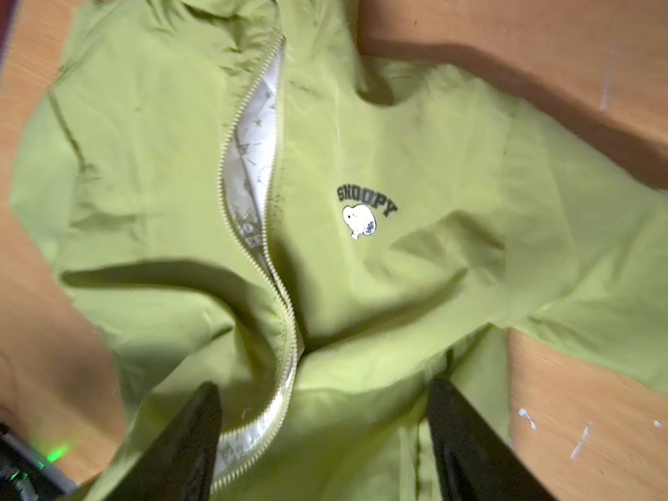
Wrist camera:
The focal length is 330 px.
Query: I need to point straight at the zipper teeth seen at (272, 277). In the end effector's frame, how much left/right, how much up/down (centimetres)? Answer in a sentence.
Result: Shift 4.0 centimeters left and 10.0 centimeters down.
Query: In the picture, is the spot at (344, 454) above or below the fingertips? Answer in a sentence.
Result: In the picture, the spot at (344, 454) is below the fingertips.
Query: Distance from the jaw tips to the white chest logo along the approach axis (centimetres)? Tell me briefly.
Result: 17.1 centimeters forward.
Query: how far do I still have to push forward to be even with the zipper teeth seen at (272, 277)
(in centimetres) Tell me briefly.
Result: Close to 18.0 centimeters.
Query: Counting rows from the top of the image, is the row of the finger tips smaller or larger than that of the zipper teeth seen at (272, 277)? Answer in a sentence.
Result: The row number is larger for the finger tips.
